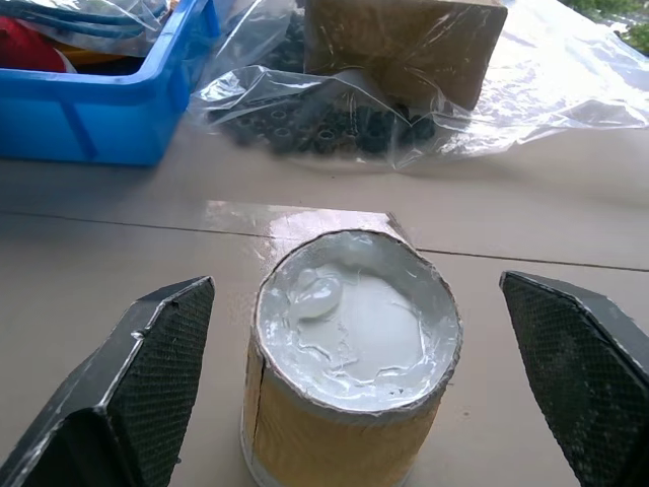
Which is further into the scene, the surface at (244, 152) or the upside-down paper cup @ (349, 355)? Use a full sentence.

Ranking the surface at (244, 152) and the upside-down paper cup @ (349, 355) by depth, the farther comes out as the surface at (244, 152).

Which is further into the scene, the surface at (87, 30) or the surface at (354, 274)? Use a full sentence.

Ranking the surface at (87, 30) and the surface at (354, 274) by depth, the farther comes out as the surface at (87, 30).

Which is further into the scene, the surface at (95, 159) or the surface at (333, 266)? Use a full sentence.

Ranking the surface at (95, 159) and the surface at (333, 266) by depth, the farther comes out as the surface at (95, 159).

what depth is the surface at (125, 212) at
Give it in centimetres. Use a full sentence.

The surface at (125, 212) has a depth from the camera of 23.3 cm.

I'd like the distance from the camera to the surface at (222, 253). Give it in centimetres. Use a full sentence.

The surface at (222, 253) appears at a camera distance of 21.7 cm.

